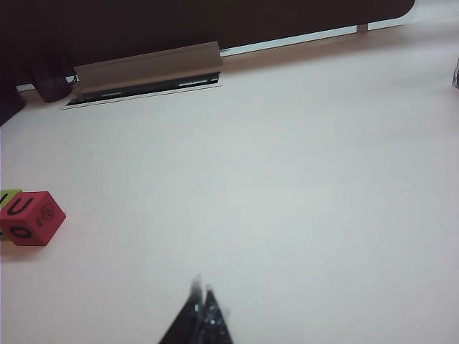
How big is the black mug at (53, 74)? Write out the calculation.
True size ≈ 9.9 cm
Edges: (33, 85), (71, 66)
Size in the image = √((71 - 33)² + (85 - 66)²) = 42 px
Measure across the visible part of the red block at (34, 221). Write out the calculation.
True size ≈ 7.1 cm
Edges: (12, 199), (51, 237)
Size in the image = √((51 - 12)² + (237 - 199)²) = 54 px
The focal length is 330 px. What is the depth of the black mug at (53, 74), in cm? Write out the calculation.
Depth = focal length × true size / size in the image = 330 × 9.9 / 42 = 77.8 cm
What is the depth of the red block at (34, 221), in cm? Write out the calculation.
Depth = focal length × true size / size in the image = 330 × 7.1 / 54 = 43.4 cm
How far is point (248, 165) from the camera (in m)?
0.47
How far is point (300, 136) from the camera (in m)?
0.50
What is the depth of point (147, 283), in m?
0.35
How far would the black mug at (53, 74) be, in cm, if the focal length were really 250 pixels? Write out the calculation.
Depth = focal length × true size / size in the image = 250 × 9.9 / 42 = 58.9 cm
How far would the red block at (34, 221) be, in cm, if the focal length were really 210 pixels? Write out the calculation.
Depth = focal length × true size / size in the image = 210 × 7.1 / 54 = 27.6 cm
